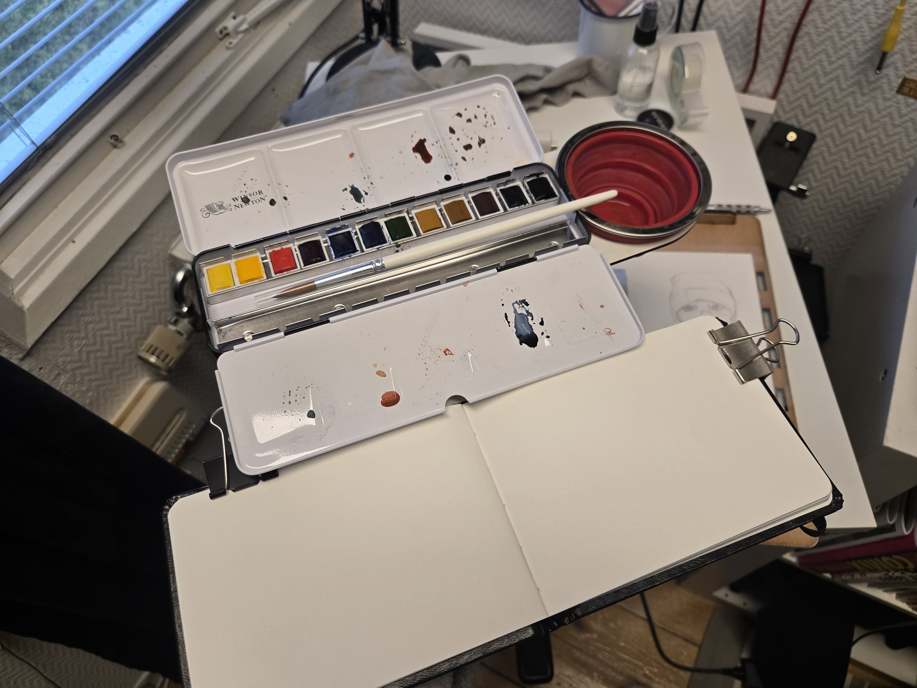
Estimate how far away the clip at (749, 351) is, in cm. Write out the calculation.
Opposite edges: (723, 358), (799, 332)
Actual span ~ 4.2 cm
Span in the image = sqrt((799 - 723)**2 + (358 - 332)**2) = 80 px
Focal length ~ 610 px
Distance = focal length * actual span / span in the image = 610 * 4.2 / 80 = 32.0 cm
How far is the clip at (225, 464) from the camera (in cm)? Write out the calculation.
Opposite edges: (217, 409), (277, 477)
Actual span ~ 4.5 cm
Span in the image = sqrt((277 - 217)**2 + (477 - 409)**2) = 91 px
Distance = focal length * actual span / span in the image = 610 * 4.5 / 91 = 30.2 cm
